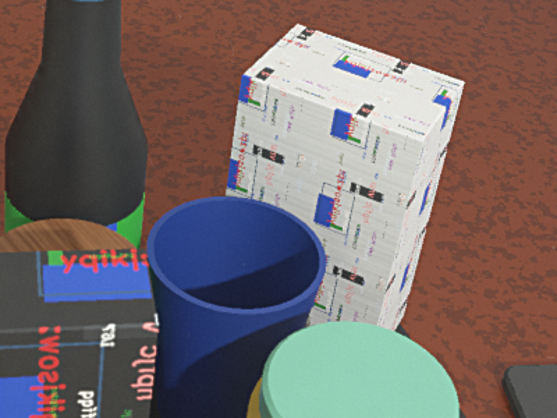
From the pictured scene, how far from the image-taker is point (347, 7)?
925mm

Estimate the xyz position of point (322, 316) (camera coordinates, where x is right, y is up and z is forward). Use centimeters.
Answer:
(2.2, -5.4, 58.4)

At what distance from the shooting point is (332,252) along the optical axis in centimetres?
56.0

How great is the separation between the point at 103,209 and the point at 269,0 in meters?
0.47

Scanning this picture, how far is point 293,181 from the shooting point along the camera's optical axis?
1.796ft

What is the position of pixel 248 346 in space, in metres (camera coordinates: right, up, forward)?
(-0.013, -0.058, 0.500)

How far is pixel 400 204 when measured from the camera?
20.76 inches

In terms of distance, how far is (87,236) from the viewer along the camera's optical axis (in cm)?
46.7

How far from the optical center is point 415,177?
522 millimetres

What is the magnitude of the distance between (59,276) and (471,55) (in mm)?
573

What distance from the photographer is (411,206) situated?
1.769 ft

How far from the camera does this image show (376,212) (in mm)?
536
